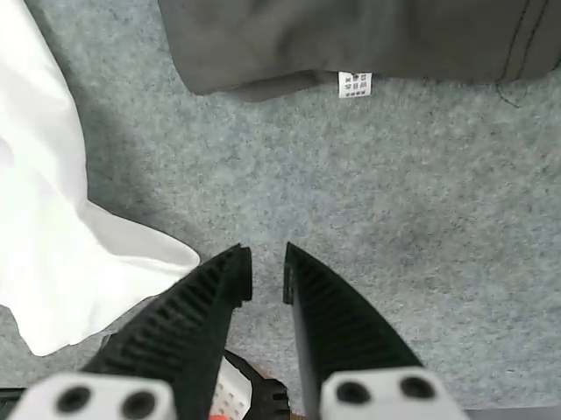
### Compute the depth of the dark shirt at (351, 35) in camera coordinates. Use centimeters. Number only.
15.2

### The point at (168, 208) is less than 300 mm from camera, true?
yes

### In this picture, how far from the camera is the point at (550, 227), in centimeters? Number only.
20.6

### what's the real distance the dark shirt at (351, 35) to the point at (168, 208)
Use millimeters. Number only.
125

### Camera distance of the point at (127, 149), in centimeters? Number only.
20.0

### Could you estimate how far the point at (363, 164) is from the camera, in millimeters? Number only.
196

